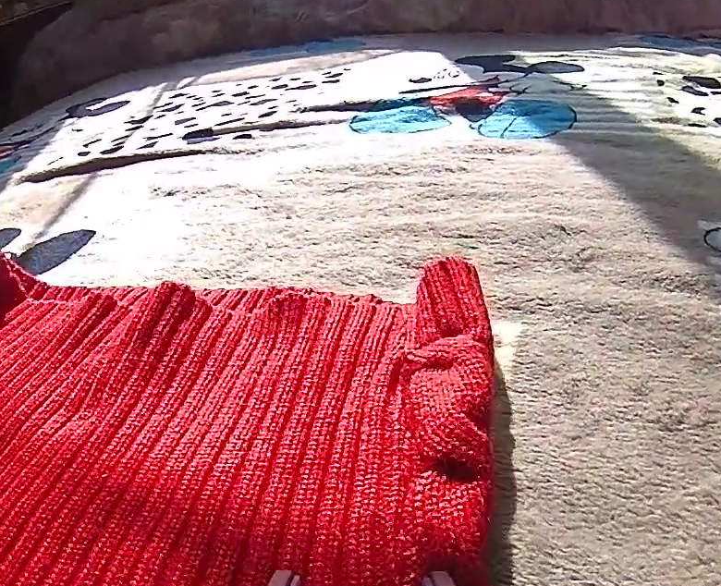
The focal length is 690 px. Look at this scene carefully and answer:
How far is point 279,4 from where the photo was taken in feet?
3.844

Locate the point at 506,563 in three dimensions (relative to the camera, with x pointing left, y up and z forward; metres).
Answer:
(-0.041, -0.075, 0.180)

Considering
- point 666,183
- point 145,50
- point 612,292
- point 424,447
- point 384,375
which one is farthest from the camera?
point 145,50

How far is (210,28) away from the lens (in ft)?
3.977

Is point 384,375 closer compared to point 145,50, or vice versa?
point 384,375

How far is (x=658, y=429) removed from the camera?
0.718 ft

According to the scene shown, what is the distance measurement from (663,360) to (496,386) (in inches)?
2.70

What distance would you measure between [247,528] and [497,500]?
0.079 metres

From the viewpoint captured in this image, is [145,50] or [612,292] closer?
[612,292]

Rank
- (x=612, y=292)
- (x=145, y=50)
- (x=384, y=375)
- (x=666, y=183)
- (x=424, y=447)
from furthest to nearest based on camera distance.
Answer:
(x=145, y=50) > (x=666, y=183) > (x=612, y=292) > (x=384, y=375) > (x=424, y=447)

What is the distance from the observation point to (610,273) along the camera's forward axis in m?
0.328

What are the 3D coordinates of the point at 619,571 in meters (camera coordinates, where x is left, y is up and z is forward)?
(-0.072, -0.074, 0.168)

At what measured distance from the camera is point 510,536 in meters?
0.190

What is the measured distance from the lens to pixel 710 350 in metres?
0.254

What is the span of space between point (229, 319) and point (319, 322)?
0.128 ft

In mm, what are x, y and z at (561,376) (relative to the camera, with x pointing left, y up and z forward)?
(-78, -31, 259)

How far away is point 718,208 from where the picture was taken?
0.382m

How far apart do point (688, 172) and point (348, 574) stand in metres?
0.407

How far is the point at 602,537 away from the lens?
0.595ft

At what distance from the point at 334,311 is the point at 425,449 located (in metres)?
0.078

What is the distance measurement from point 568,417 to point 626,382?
0.032m

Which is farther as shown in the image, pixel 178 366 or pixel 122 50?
pixel 122 50

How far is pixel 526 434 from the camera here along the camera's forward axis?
23.1cm
